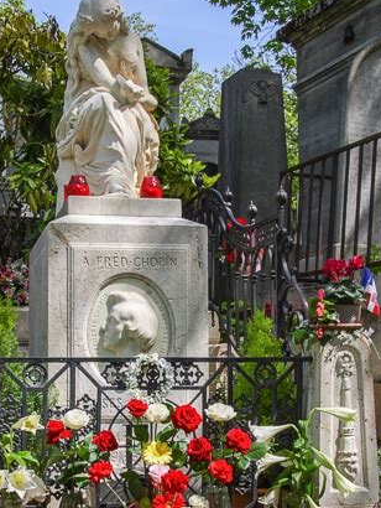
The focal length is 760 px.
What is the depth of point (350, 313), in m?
4.27
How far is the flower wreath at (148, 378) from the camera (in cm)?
416.4
